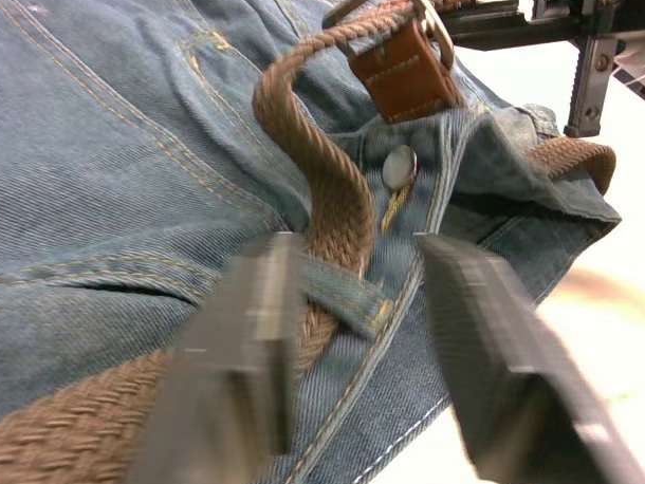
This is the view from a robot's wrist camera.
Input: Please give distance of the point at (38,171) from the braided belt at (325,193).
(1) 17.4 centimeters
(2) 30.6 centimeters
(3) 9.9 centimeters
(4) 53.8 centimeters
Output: (3) 9.9 centimeters
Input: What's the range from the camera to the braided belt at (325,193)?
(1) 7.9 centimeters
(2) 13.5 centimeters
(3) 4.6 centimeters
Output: (2) 13.5 centimeters
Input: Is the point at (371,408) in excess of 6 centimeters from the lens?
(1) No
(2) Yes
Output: (2) Yes
